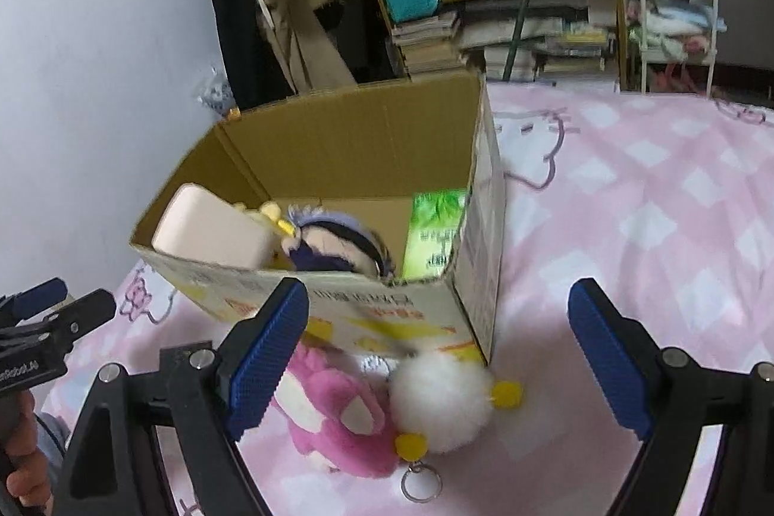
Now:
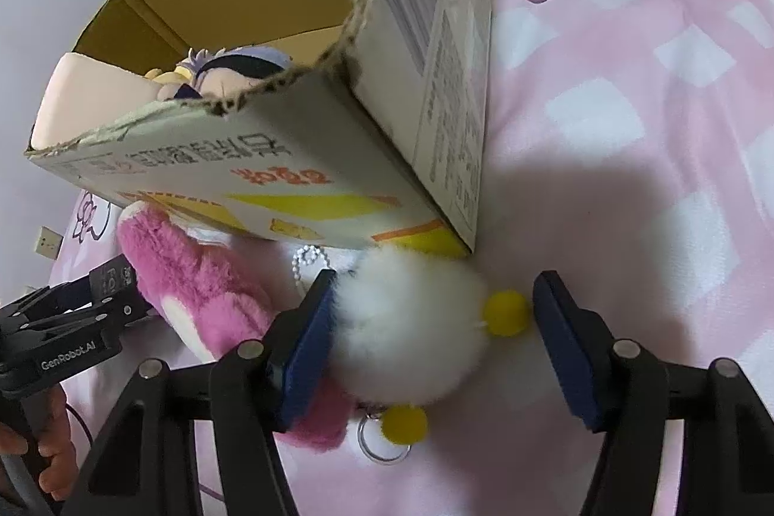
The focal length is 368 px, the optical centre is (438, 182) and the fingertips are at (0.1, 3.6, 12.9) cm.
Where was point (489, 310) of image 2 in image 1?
[496, 390]
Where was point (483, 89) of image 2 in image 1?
[498, 258]
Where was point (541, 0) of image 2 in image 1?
[541, 187]
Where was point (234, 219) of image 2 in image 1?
[329, 335]
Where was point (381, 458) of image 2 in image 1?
[415, 498]
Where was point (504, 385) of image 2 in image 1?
[506, 441]
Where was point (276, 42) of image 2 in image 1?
[345, 204]
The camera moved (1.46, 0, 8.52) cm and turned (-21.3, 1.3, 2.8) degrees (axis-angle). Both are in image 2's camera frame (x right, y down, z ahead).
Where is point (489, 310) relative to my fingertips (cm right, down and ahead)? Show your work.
In image 1: (496, 390)
Lens distortion: too large to triangulate
Estimated depth ≈ 11.3 cm
Right of the camera ≈ 1.7 cm
Down from the camera ≈ 4.1 cm
From the fingertips = (right, down, depth) − fingertips = (1.7, 4.1, 11.3) − (0.1, 3.6, 12.9) = (1.6, 0.5, -1.6) cm
Between the fingers? yes
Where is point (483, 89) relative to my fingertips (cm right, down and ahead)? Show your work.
In image 1: (498, 258)
Lens distortion: too large to triangulate
Estimated depth ≈ 15.2 cm
Right of the camera ≈ 1.9 cm
Down from the camera ≈ -4.0 cm
From the fingertips = (right, down, depth) − fingertips = (1.9, -4.0, 15.2) − (0.1, 3.6, 12.9) = (1.8, -7.6, 2.3) cm
Between the fingers? no
